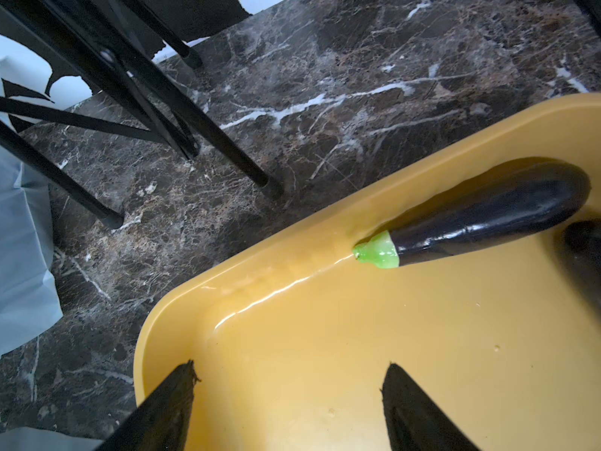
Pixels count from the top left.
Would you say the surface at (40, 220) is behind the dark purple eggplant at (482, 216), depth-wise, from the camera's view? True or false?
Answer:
True.
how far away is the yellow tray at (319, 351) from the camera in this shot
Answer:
21.7 cm.
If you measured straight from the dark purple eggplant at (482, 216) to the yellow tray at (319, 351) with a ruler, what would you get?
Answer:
15.8 cm.
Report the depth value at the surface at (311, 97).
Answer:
28.1 cm.
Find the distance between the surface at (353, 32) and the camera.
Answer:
29.0 cm.
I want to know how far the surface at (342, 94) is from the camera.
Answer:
27.4 cm.
